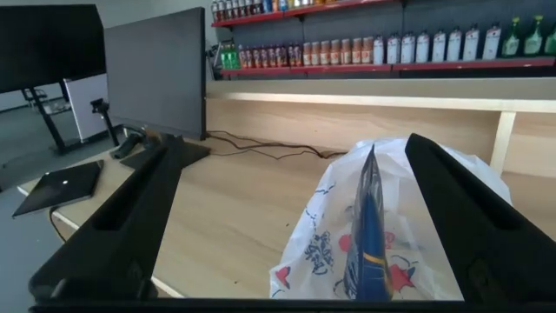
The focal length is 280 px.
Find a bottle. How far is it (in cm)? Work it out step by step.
Pixel: (510, 44)
Opposite edges: (507, 57), (517, 17)
Span in pixels = sqrt((517 - 507)^2 + (57 - 17)^2) = 41 px
True span ≈ 22.6 cm
Depth = focal length * true span / span in pixels = 280 * 22.6 / 41 = 154.3 cm
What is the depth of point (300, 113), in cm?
75.0
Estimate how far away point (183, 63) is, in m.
0.658
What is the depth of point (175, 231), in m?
0.518
